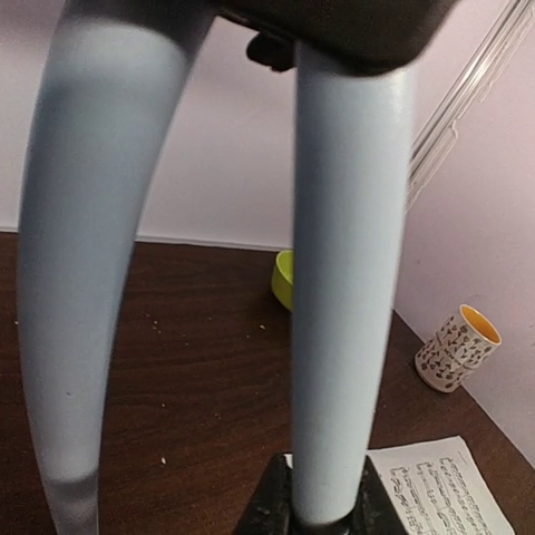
Say the depth of the small yellow-green bowl. In mm, please. Answer: 487
Can I get the width of the tripod leg at pixel <354, 128> (mm)? Answer: 12
In terms of distance to the camera, which is greater: the tripod leg at pixel <354, 128> or the patterned mug? Answer: patterned mug
Estimate the distance that separates the patterned mug at pixel <468, 339> and the tripod leg at pixel <354, 128>. In mm, please. Answer: 526
